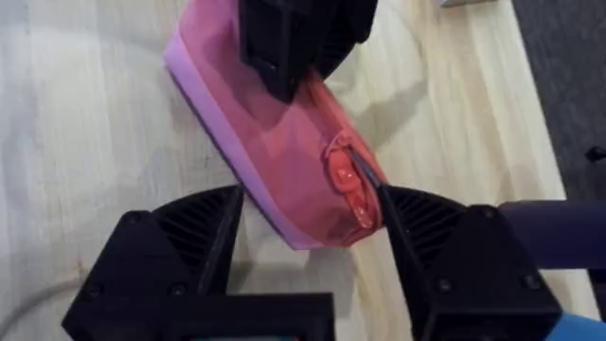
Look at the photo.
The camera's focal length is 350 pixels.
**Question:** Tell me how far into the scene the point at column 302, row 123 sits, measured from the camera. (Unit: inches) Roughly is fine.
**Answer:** around 10 in

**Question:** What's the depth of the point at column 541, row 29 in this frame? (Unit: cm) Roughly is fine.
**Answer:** around 194 cm

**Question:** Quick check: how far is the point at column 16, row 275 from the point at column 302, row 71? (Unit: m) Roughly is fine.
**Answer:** around 0.23 m

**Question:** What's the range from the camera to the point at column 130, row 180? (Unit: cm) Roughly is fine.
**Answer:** around 27 cm

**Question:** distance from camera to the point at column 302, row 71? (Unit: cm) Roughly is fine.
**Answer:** around 21 cm

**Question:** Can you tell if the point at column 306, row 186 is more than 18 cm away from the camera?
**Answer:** yep

